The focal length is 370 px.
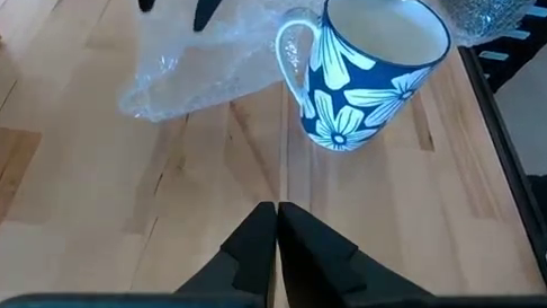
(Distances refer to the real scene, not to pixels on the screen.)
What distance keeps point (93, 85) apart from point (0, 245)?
14.6 cm

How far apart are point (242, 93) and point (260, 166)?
0.257 ft

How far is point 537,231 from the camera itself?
30.4 centimetres

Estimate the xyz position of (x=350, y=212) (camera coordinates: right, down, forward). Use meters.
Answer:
(0.058, 0.045, 0.285)

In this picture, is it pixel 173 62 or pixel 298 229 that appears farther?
pixel 173 62

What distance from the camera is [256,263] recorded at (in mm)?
67

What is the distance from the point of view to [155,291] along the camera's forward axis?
0.730 ft

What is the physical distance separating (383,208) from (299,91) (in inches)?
4.49

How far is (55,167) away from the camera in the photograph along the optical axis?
0.25m

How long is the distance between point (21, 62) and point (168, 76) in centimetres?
12.7

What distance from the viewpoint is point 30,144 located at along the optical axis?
0.26 meters

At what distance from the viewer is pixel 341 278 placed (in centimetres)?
6.3

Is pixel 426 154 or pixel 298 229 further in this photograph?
pixel 426 154

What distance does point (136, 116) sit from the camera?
292 millimetres

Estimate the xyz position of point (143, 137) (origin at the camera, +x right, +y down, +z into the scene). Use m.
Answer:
(-0.104, -0.013, 0.283)

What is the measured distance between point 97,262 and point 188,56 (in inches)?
7.95

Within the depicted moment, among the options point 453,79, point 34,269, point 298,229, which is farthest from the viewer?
point 453,79

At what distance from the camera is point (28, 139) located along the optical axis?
0.26 meters

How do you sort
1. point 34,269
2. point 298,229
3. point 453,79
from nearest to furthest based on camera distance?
point 298,229 < point 34,269 < point 453,79

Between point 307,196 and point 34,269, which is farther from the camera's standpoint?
point 307,196

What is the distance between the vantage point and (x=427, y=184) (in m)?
0.31

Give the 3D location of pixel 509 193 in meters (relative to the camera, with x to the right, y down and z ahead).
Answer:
(0.200, 0.034, 0.326)

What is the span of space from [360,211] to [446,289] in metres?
0.08
